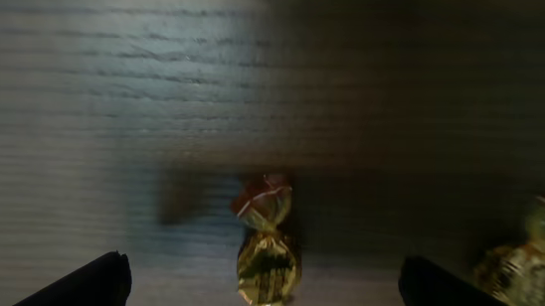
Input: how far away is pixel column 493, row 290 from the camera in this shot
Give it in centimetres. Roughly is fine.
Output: Somewhere near 10 cm.
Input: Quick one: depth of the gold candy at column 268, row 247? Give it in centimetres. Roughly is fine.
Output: Around 10 cm.
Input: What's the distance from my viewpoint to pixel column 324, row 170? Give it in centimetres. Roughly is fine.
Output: Close to 10 cm.
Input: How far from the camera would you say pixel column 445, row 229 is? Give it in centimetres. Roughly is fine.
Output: Approximately 11 cm.
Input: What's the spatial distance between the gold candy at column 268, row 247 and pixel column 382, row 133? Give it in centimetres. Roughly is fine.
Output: Best guess: 5 cm.
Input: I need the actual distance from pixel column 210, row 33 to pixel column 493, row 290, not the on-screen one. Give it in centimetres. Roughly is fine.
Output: Straight line: 12 cm.
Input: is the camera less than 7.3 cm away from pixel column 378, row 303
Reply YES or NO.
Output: NO
